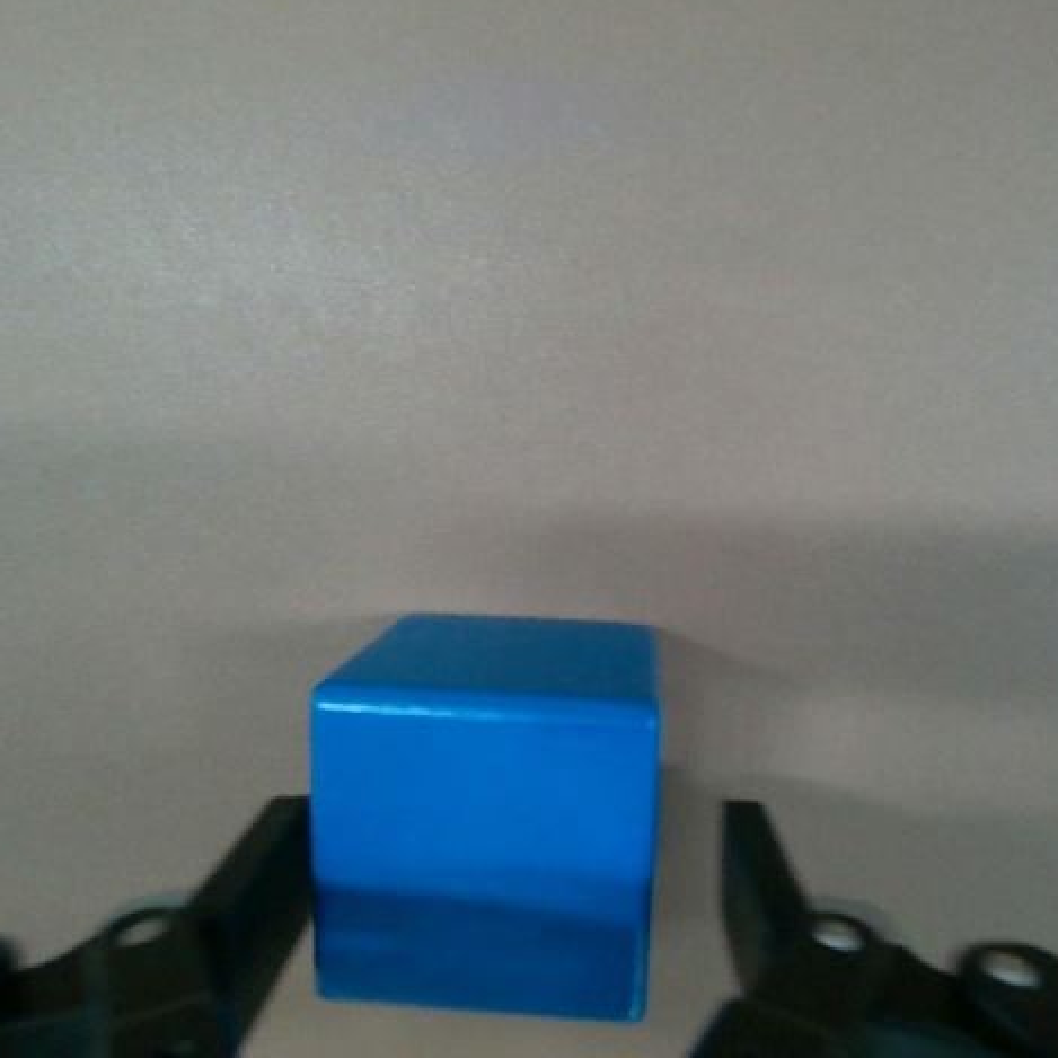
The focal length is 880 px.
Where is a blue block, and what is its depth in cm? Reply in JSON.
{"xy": [483, 747], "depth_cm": 12.4}
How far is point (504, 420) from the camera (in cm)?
16.6
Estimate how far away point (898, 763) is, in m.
0.169
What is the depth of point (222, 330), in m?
0.168
